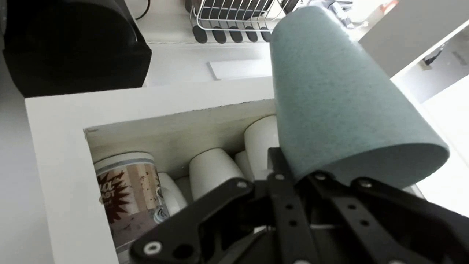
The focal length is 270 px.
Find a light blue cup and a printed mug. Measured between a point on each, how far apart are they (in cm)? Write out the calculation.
Light blue cup: at (340, 103), depth: about 12.9 cm
Printed mug: at (128, 194), depth: about 31.0 cm
Difference across the image: about 19.4 cm
Depth difference = 31.0 - 12.9 = 18.1 cm
Distance = sqrt(difference across the image^2 + depth difference^2) = sqrt(19.4^2 + 18.1^2) = 26.5 cm
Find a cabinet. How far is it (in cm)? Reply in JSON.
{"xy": [146, 104], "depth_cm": 28.3}
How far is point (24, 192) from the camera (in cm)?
46.1
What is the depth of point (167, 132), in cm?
32.9
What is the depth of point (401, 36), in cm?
28.8
